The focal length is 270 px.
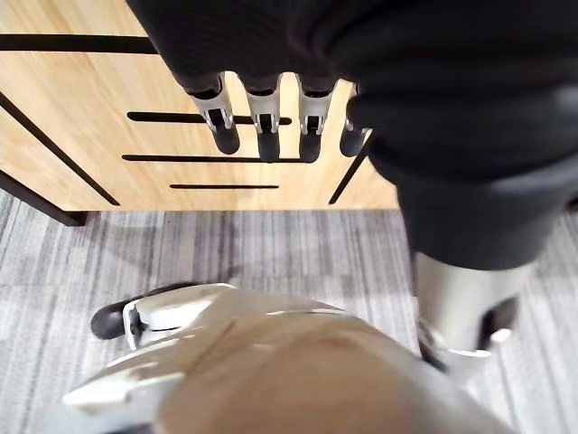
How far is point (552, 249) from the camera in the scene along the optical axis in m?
0.790

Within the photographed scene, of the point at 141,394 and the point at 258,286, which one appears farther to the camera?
the point at 258,286

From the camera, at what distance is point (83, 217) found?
0.656m

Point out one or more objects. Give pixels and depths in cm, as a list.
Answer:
- light wooden panel (81,99): 31.1 cm

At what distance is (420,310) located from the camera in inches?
3.92

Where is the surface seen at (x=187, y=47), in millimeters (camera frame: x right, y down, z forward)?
(-29, -48, 73)

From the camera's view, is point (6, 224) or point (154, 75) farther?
point (6, 224)

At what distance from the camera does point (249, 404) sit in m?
0.127

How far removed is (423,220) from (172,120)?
0.366 metres

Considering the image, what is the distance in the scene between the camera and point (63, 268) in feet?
2.013

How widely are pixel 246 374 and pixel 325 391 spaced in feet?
0.152

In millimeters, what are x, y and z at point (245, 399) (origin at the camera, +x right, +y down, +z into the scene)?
(-25, 83, 132)

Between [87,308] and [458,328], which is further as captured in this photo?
[87,308]

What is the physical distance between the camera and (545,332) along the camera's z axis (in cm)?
71.2

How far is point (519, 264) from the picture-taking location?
0.241 ft

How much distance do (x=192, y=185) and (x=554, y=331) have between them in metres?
0.964

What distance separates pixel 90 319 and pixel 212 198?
37.1 centimetres

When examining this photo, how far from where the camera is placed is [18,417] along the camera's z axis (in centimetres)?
49.6
